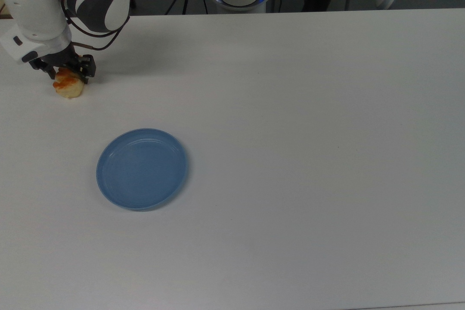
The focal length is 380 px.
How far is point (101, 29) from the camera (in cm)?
74.5
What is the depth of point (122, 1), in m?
0.73
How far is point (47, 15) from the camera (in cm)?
70.5
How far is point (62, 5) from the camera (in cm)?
75.8
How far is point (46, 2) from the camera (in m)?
0.69
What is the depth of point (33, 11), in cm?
67.9
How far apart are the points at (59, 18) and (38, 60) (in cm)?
22.2
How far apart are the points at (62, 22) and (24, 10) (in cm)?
9.0
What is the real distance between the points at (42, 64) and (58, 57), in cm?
12.3
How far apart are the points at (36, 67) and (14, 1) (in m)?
0.28
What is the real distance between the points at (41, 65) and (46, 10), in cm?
26.4
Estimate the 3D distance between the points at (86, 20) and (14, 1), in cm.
11.4
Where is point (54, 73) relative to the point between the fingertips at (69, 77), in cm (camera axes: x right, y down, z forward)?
-3.3, -0.8, -1.2
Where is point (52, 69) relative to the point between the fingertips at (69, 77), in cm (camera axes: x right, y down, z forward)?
-3.1, -1.6, -2.3
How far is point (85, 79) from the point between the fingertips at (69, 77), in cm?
4.8
